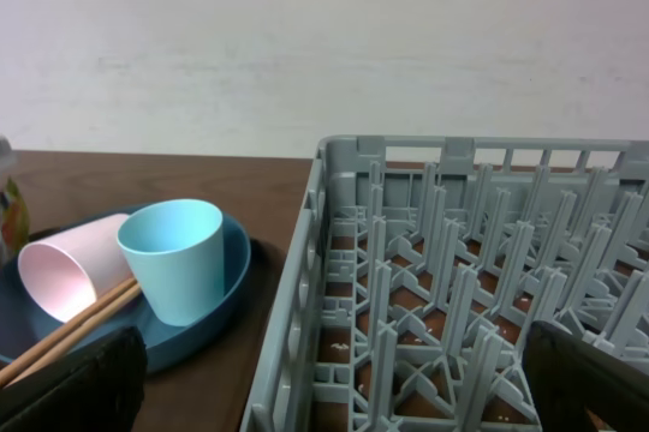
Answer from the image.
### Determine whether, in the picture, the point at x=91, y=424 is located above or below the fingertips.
Below.

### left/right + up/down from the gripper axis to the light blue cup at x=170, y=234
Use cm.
12.8 cm left, 7.5 cm down.

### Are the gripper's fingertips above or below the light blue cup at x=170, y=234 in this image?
Below.

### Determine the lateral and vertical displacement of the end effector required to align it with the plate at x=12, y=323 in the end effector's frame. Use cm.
23.8 cm left, 12.6 cm down.

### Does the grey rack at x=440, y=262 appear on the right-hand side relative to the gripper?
Yes.

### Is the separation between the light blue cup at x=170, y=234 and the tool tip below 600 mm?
Yes.

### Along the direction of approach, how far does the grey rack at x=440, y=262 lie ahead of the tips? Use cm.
18.7 cm.

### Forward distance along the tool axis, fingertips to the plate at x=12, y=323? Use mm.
158 mm.

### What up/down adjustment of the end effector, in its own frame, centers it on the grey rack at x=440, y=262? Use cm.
8.7 cm down.

